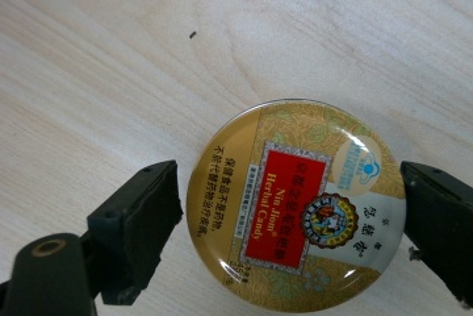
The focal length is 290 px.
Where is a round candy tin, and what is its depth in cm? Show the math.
Position in the image: (297, 211)
Edge pixels: (203, 153), (390, 260)
Apparent size = sqrt((390 - 203)^2 + (260 - 153)^2) = 215 px
True size: about 6.5 cm
Depth = focal length * true size / apparent size = 290 * 6.5 / 215 = 8.8 cm
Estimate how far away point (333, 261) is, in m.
0.09
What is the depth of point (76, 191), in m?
0.12
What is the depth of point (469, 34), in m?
0.10
